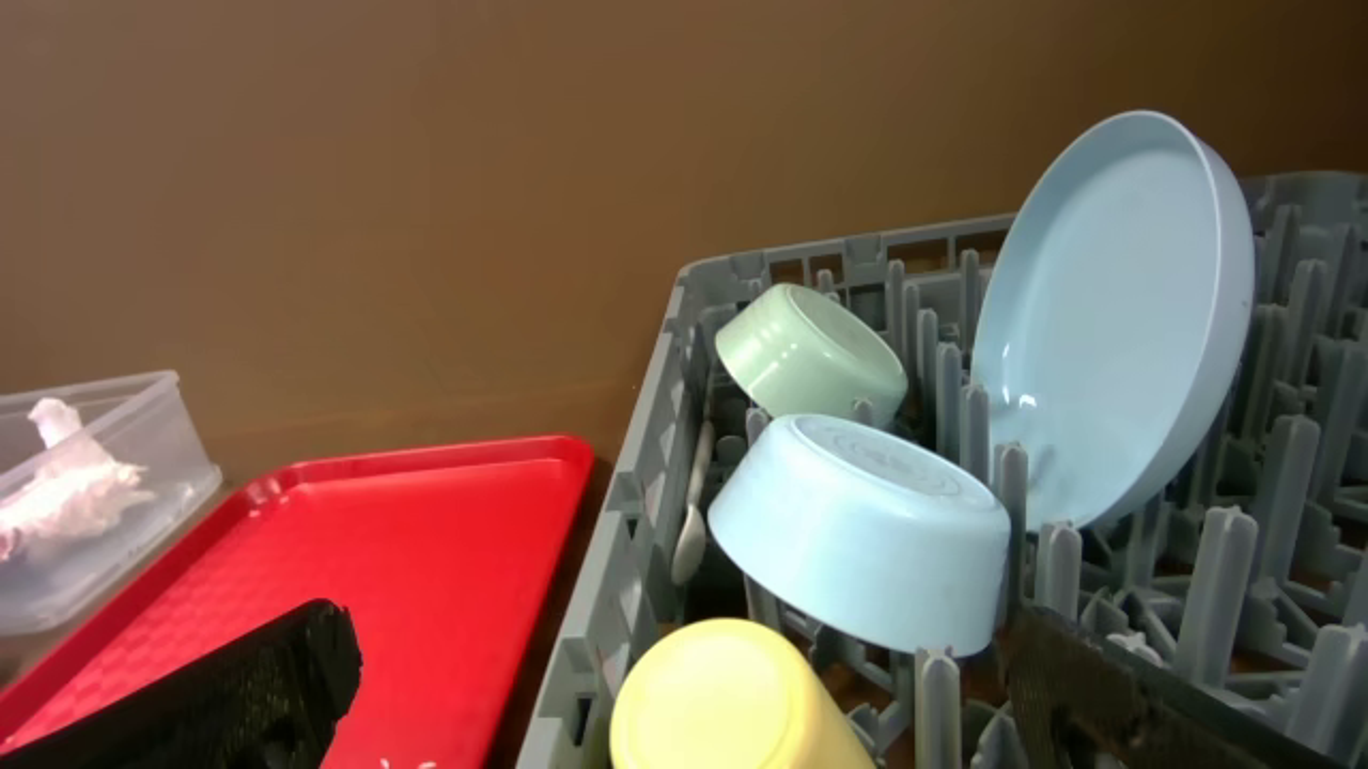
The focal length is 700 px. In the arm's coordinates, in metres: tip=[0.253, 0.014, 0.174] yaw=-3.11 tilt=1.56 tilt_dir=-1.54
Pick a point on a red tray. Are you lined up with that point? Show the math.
Red tray: at (415, 535)
Where the gripper would land if lowered straight down: below the picture
Offset right in the picture ~ -0.213 m
Offset up in the picture ~ 0.306 m
Picture right, in the arm's axes = (cos(yaw), sin(yaw)) = (cos(-3.11), sin(-3.11)) = (-1.000, -0.032)
Picture up, in the arm's axes = (-sin(yaw), cos(yaw)) = (0.032, -1.000)
Move = offset right * picture right + offset up * picture up = -0.213 * (-1.000, -0.032) + 0.306 * (0.032, -1.000) = (0.223, -0.299) m
New position = tip + move = (0.253, 0.014) + (0.223, -0.299) = (0.476, -0.285) m
Distance to move = sqrt(0.223**2 + (-0.299)**2) = 0.373 m
Lined up (within 0.02 m)? 0.373 >= 0.02, so no
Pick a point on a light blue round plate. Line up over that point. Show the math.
Light blue round plate: at (1114, 323)
Where the gripper would land if lowered straight down: below the picture
Offset right in the picture ~ 0.190 m
Offset up in the picture ~ 0.230 m
Picture right, in the arm's axes = (cos(yaw), sin(yaw)) = (cos(-3.11), sin(-3.11)) = (-1.000, -0.032)
Picture up, in the arm's axes = (-sin(yaw), cos(yaw)) = (0.032, -1.000)
Move = offset right * picture right + offset up * picture up = 0.190 * (-1.000, -0.032) + 0.230 * (0.032, -1.000) = (-0.183, -0.236) m
New position = tip + move = (0.253, 0.014) + (-0.183, -0.236) = (0.070, -0.222) m
Distance to move = sqrt((-0.183)**2 + (-0.236)**2) = 0.299 m
Lined up before moving (within 0.02 m)? 0.299 >= 0.02, so no
